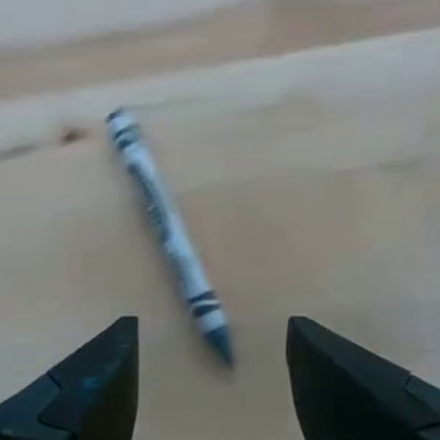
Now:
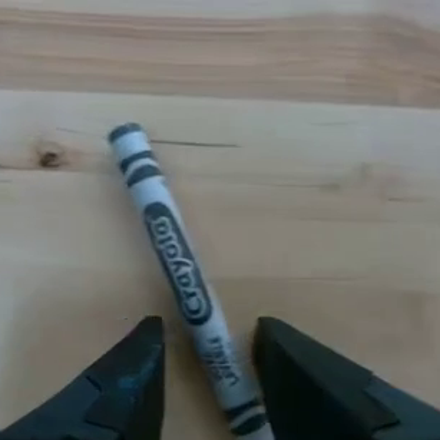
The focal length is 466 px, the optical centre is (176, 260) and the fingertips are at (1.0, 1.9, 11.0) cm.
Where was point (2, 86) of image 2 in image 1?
[30, 97]
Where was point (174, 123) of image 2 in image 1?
[147, 96]
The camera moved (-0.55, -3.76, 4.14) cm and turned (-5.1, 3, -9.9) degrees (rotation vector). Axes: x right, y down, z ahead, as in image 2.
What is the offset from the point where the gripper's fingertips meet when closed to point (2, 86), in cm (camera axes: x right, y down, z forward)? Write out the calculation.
Match in image 1: (30, 97)
Lens distortion: small
With the camera's turn undone = (30, 97) rotated by (5.1, -3, 9.9) degrees = (32, 19)
Shift in y = 19 - 86 = -67 px
Pixels from centre = 19 - 260 = -241 px
Depth = (focal length × move down - pixels from centre × move ahead) / shift = (466 × (-3.76) - (-241) × 4.14) / (-67) = (-1752.16 - (-997.74)) / (-67) = -754.42 / (-67) = 11.3 cm
Right of the camera = (x - centre x) × depth / focal length = (2 - 176) × 11.3 / 466 = -4.2 cm
Down from the camera = (y - centre y) × depth / focal length = (86 - 260) × 11.3 / 466 = -4.2 cm
Offset = (right, down, depth) - fingertips = (-4.2, -4.2, 11.3) - (1.0, 1.9, 11.0) = (-5.2, -6.1, 0.3) cm
Between the fingers? no
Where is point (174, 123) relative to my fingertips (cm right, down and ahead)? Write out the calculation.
Match in image 1: (147, 96)
Lens distortion: small
With the camera's turn undone = (147, 96) rotated by (5.1, -3, 9.9) degrees = (155, 42)
Shift in y = 42 - 123 = -81 px
Pixels from centre = 42 - 260 = -218 px
Depth = (focal length × move down - pixels from centre × move ahead) / shift = (466 × (-3.76) - (-218) × 4.14) / (-81) = (-1752.16 - (-902.52)) / (-81) = -849.64 / (-81) = 10.5 cm
Right of the camera = (x - centre x) × depth / focal length = (174 - 176) × 10.5 / 466 = 0.0 cm
Down from the camera = (y - centre y) × depth / focal length = (123 - 260) × 10.5 / 466 = -3.1 cm
Offset = (right, down, depth) - fingertips = (0.0, -3.1, 10.5) - (1.0, 1.9, 11.0) = (-1.0, -5.0, -0.5) cm
Between the fingers? no
